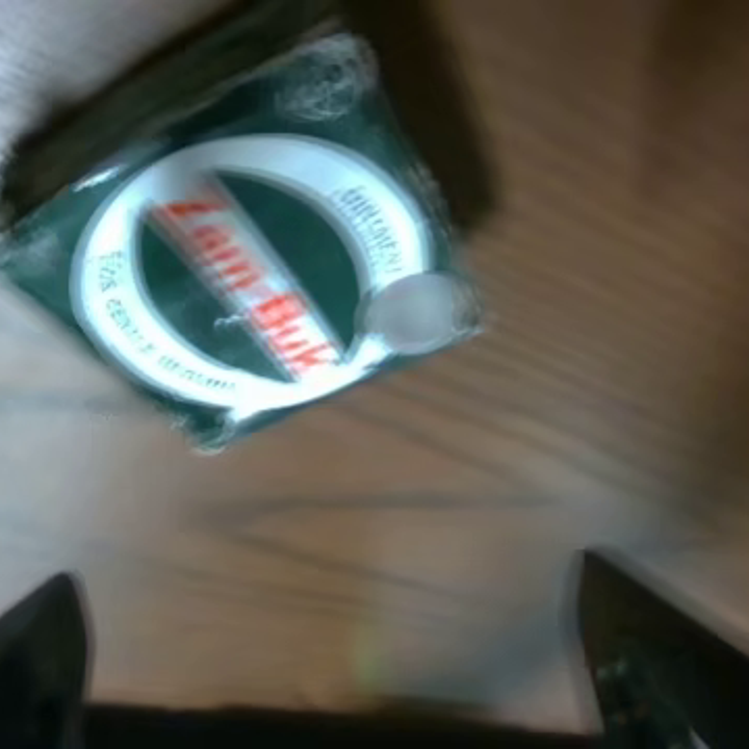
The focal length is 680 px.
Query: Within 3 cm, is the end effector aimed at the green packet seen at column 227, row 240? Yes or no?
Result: No.
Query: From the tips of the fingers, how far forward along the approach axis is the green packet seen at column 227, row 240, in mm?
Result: 27 mm.
